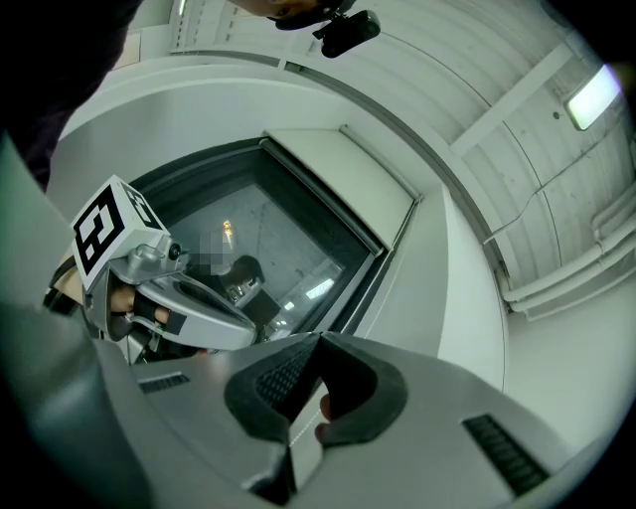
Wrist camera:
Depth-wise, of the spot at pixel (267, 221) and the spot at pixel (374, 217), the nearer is the spot at pixel (267, 221).
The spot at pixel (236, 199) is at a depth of 41.5 centimeters.
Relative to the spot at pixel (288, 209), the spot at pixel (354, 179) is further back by 12.5 centimeters.
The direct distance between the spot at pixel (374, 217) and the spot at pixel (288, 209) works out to 32.9 centimeters.
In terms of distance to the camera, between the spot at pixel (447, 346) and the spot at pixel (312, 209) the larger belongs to the spot at pixel (312, 209).
